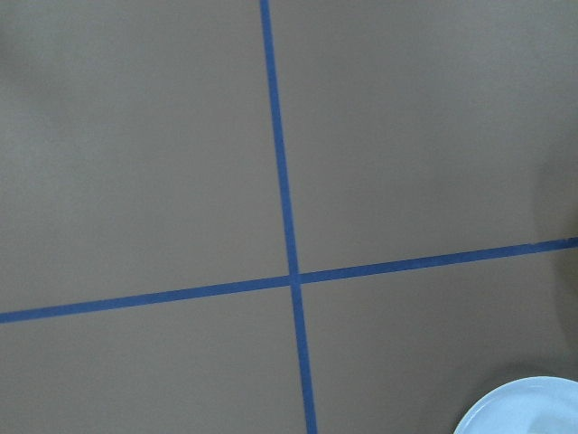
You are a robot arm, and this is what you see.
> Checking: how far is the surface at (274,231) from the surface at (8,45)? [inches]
About 14.1 inches, straight-line.
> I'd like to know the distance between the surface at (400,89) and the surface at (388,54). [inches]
Just about 1.6 inches.
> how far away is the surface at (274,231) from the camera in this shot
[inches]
Somewhere near 16.4 inches.
